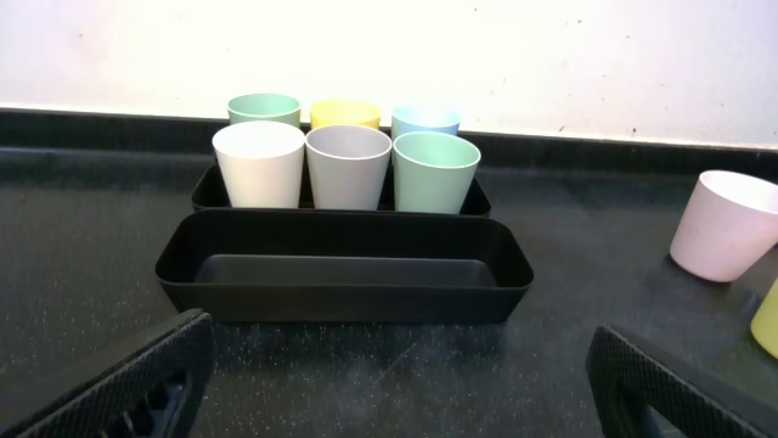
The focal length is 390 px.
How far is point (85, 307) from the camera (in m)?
0.282
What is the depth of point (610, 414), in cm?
8.7
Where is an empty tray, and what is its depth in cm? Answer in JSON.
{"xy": [347, 305], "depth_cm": 27.8}
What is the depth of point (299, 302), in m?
0.271
